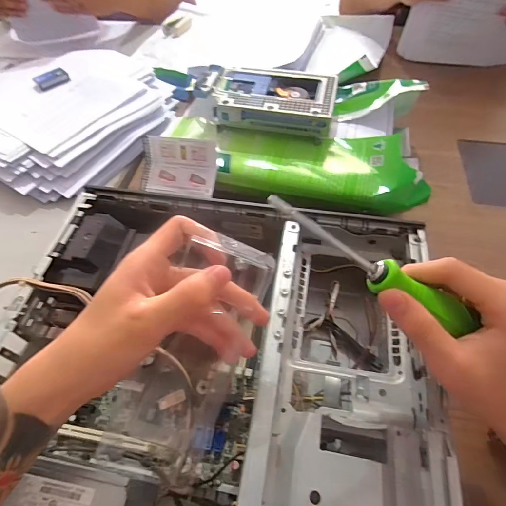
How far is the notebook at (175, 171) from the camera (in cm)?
47.4
